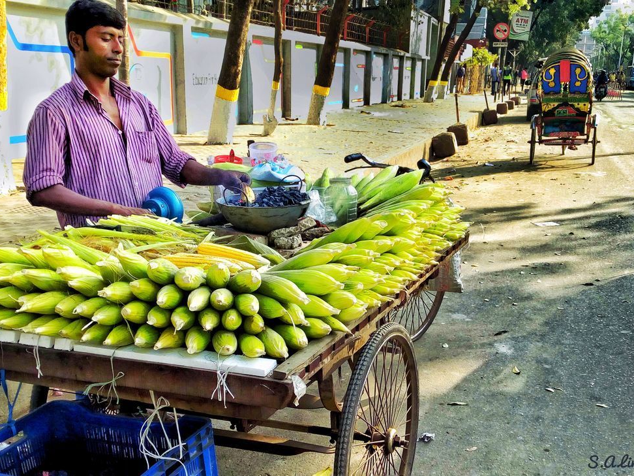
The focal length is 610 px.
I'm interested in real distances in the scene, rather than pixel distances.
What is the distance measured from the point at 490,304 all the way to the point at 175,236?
10.9 feet

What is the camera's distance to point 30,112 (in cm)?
976

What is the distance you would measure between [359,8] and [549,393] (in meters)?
30.1

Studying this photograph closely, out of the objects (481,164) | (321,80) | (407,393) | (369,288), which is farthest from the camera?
(321,80)

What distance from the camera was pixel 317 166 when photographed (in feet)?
34.2

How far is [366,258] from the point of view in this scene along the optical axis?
2.28m

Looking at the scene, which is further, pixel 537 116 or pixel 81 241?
pixel 537 116

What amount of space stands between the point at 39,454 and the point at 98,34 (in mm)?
1842

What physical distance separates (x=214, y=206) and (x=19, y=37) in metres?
7.73

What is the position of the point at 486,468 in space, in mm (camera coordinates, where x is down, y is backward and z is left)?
(1120, -2999, -825)

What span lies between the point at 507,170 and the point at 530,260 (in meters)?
6.12

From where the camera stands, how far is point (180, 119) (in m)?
13.9

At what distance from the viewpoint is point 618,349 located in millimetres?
4254

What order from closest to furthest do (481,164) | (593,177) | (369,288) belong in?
(369,288), (593,177), (481,164)

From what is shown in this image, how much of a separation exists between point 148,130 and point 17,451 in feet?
6.10

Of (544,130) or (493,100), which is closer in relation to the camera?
(544,130)

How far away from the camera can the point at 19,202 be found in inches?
272

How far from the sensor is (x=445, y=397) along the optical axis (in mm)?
3671

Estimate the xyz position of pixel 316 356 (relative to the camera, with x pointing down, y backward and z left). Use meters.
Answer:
(0.36, -1.87, 0.00)

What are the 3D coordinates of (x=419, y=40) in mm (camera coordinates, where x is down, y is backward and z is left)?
(-11671, -36278, -6051)

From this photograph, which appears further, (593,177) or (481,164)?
(481,164)

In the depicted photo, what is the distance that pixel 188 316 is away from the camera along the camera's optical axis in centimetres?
180

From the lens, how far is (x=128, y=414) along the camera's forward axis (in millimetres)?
2520
